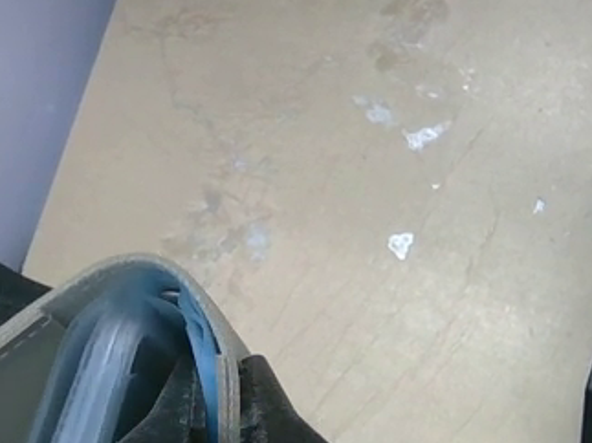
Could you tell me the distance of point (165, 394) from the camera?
0.386 ft

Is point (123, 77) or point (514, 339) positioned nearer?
point (514, 339)

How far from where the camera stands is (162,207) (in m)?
0.575

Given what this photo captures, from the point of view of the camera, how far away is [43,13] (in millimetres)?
620

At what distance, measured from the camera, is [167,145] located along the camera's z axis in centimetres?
58.5

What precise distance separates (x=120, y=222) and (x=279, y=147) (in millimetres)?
157

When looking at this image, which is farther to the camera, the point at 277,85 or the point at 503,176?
the point at 277,85

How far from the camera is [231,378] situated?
11.1 centimetres

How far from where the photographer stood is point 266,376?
0.129 m

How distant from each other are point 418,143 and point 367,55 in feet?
0.254

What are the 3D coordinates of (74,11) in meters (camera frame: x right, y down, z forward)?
(-0.197, -0.186, 0.642)

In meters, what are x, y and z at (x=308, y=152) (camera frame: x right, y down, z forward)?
(0.008, -0.047, 0.518)

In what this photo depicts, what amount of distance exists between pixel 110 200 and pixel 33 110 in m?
0.117

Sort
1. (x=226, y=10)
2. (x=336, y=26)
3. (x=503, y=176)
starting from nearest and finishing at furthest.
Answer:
1. (x=503, y=176)
2. (x=336, y=26)
3. (x=226, y=10)

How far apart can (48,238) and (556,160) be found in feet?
1.396

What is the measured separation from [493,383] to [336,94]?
0.732ft

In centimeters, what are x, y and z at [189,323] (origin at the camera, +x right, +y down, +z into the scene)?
(-1.8, 1.7, 11.7)

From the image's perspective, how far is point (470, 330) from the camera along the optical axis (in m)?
0.436

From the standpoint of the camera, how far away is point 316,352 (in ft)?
1.580

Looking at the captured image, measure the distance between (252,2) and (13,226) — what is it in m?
0.295

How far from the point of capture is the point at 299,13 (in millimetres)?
547

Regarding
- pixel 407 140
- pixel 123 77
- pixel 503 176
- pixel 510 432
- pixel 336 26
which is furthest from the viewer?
pixel 123 77

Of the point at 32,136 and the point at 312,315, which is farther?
the point at 32,136
